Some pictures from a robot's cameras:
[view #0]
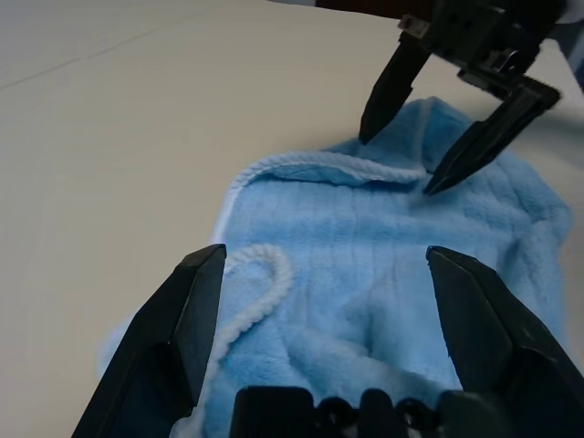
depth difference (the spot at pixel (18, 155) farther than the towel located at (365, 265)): 3 inches
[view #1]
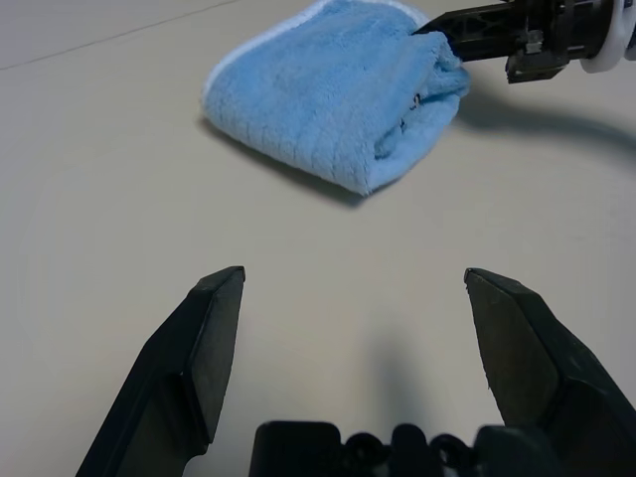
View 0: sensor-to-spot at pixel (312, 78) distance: 16 inches
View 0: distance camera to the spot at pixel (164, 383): 3 inches
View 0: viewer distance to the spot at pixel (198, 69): 17 inches
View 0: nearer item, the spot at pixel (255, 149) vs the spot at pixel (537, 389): The spot at pixel (537, 389)
